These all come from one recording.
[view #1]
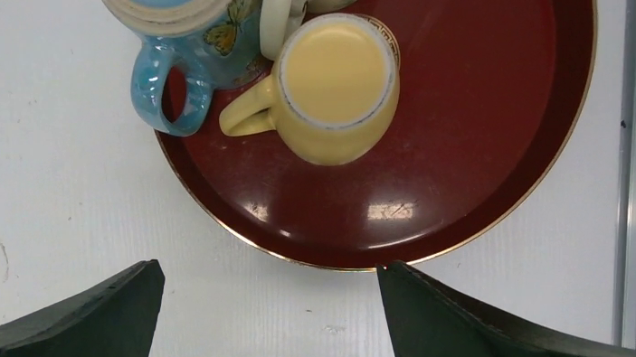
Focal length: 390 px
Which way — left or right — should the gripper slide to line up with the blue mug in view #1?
left
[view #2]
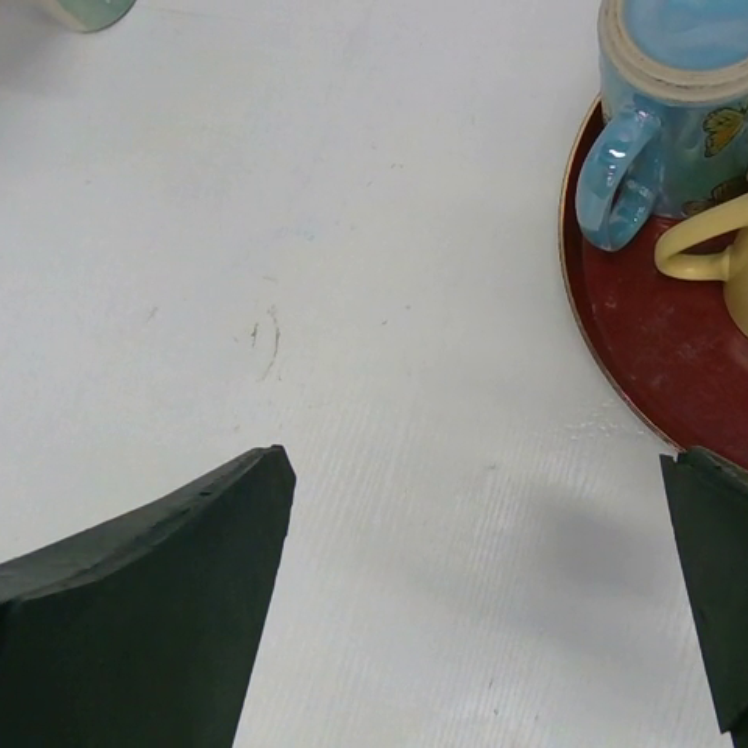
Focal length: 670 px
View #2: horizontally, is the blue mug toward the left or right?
right
